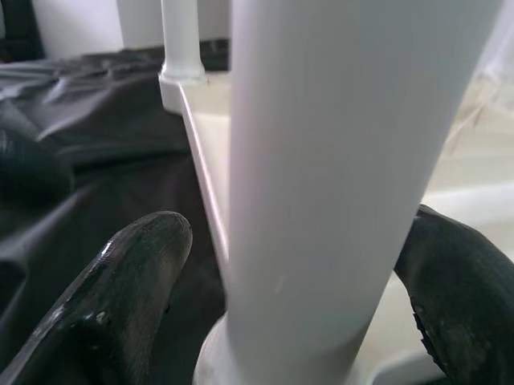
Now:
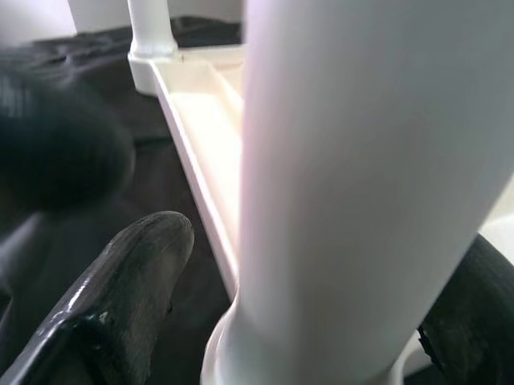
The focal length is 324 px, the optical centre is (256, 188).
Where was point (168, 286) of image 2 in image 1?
on the gripper
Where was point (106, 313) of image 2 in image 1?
on the gripper
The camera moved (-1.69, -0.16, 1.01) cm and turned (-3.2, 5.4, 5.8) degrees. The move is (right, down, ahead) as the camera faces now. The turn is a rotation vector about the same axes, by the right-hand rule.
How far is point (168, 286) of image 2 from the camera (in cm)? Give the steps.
Match in image 1: it moves with the camera, so can't triangulate
Depth ≈ 8.2 cm
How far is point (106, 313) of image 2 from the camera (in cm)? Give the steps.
Match in image 1: it moves with the camera, so can't triangulate
Depth ≈ 5.7 cm
